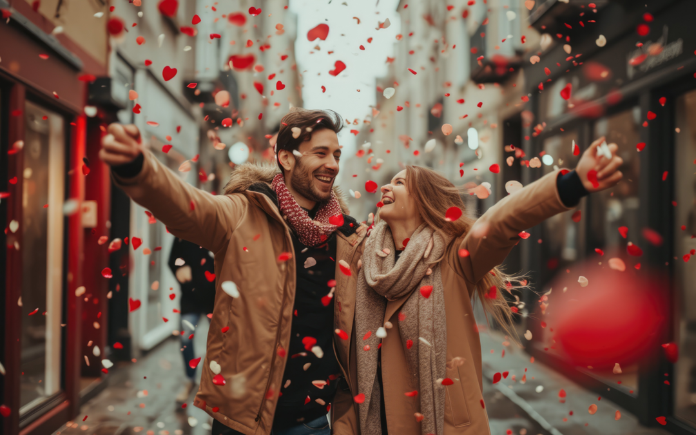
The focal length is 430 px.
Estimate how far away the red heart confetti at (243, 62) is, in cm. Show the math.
Endpoints: (228, 62), (255, 61)
Actual size: about 14.8 cm
Apparent size = sqrt((255 - 228)^2 + (62 - 61)^2) = 27 px
Depth = focal length * actual size / apparent size = 430 * 14.8 / 27 = 235.7 cm
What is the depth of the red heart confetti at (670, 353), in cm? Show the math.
Endpoints: (672, 341), (672, 363)
Actual size: about 20.4 cm
Apparent size = 363 - 341 = 22 px
Depth = focal length * actual size / apparent size = 430 * 20.4 / 22 = 398.7 cm
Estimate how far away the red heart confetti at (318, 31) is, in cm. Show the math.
Endpoints: (307, 32), (328, 32)
Actual size: about 12.9 cm
Apparent size = 328 - 307 = 21 px
Depth = focal length * actual size / apparent size = 430 * 12.9 / 21 = 264.1 cm
